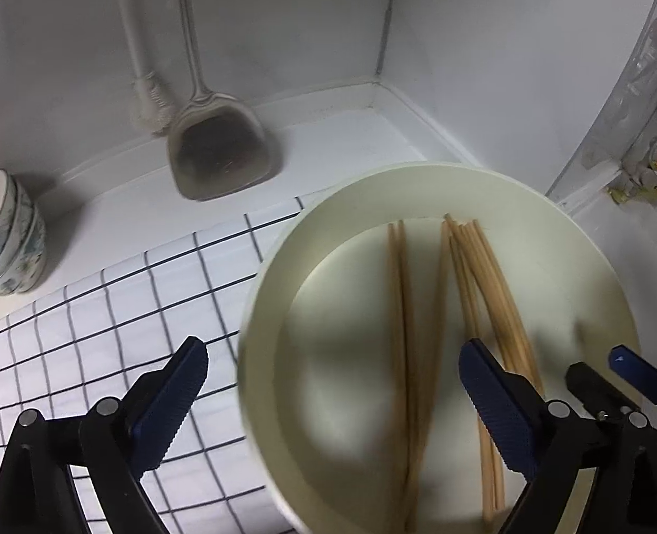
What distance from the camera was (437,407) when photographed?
195mm

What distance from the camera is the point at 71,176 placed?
26.7cm

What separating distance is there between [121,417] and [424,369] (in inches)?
7.44

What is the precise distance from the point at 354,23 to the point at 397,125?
139 millimetres

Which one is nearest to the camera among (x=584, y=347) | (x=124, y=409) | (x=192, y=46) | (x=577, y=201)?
(x=124, y=409)

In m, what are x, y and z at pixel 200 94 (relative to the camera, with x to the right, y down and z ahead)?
(-0.112, -0.148, 0.234)

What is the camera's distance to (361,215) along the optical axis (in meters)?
0.243

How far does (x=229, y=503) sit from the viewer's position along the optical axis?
17.5 centimetres

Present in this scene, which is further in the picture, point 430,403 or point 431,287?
point 431,287

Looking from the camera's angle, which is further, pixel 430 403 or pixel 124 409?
pixel 430 403

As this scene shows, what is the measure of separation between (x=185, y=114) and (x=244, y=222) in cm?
11.1

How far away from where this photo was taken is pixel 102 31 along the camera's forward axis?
173 mm

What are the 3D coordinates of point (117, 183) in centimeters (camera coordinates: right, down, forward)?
(-24.5, -9.3, 30.6)

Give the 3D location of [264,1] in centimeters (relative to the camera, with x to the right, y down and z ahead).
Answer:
(-6.4, -25.4, 23.0)

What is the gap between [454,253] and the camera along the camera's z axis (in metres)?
0.254

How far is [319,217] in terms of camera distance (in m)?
0.211

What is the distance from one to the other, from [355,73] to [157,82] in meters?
0.240

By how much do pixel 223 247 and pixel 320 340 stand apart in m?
0.113

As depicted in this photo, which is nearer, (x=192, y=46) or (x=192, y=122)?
(x=192, y=46)

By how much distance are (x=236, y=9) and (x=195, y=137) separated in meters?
0.137

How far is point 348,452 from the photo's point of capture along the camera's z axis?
181 mm

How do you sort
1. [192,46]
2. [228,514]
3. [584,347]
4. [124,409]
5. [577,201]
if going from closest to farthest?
[124,409] < [228,514] < [192,46] < [584,347] < [577,201]

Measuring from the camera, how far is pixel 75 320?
220mm
